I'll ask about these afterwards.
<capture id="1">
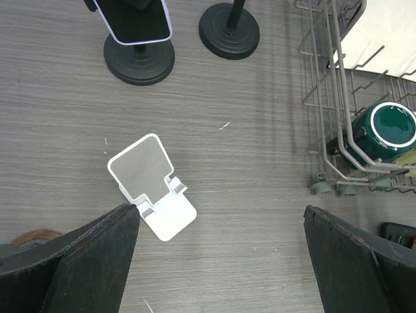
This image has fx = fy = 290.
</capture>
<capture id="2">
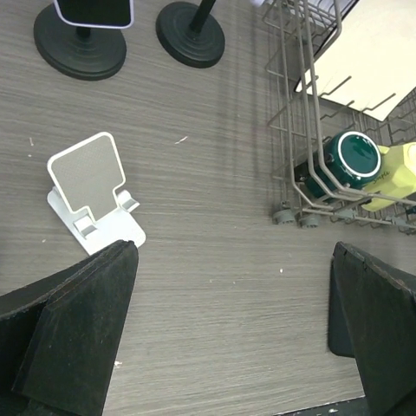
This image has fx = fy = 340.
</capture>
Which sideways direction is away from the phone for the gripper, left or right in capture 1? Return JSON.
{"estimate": "right"}
